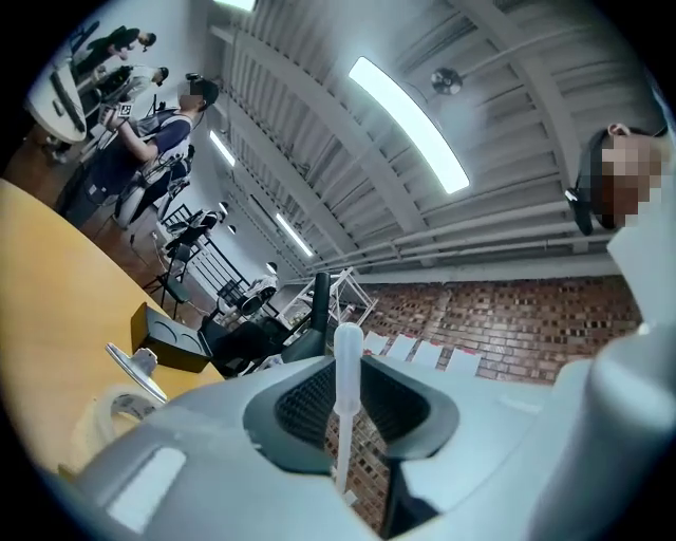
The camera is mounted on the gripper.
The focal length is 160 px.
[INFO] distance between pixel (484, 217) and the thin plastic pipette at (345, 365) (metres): 1.62
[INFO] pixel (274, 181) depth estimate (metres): 3.24
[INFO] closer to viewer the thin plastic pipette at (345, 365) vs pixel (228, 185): thin plastic pipette at (345, 365)
